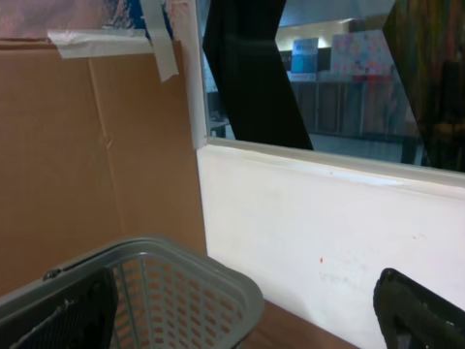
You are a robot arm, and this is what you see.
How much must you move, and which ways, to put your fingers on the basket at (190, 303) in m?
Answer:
0.084 m to the left, 0.326 m down, 0.282 m forward
